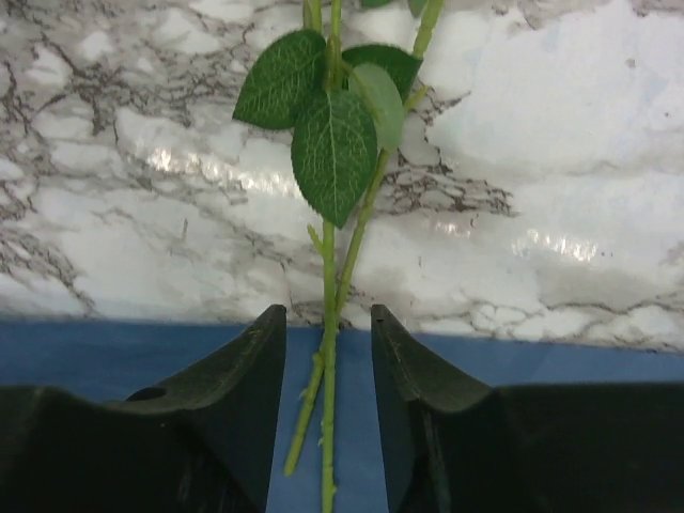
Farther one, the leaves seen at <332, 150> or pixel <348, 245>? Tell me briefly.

pixel <348, 245>

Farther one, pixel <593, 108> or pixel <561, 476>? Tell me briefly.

pixel <593, 108>

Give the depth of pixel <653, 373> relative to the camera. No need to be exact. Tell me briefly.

Approximately 8 inches.

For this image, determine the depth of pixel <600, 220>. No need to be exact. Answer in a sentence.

That's 7 inches.

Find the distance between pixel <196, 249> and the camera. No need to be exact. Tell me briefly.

Roughly 8 inches.

